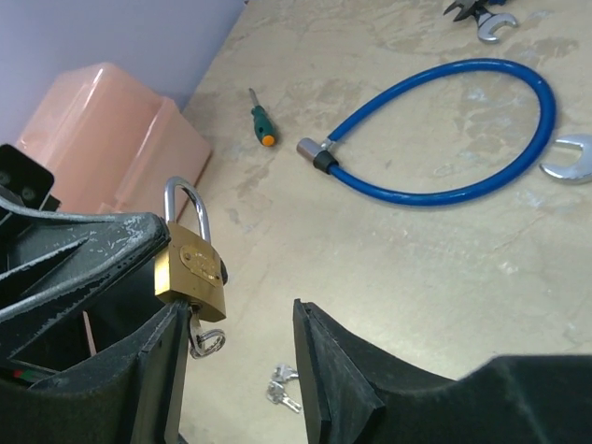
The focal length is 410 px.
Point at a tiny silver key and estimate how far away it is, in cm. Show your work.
Location: (274, 393)
Edges: (269, 385), (296, 412)
Size in pixels = sqrt((296 - 269)^2 + (412 - 385)^2) = 38 px
True size ≈ 3.7 cm
Depth = focal length * true size / size in pixels = 410 * 3.7 / 38 = 39.9 cm
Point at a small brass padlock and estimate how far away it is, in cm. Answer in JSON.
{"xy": [190, 280], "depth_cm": 15.5}
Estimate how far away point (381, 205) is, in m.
0.424
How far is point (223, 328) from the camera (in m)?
0.485
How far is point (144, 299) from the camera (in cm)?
19.6
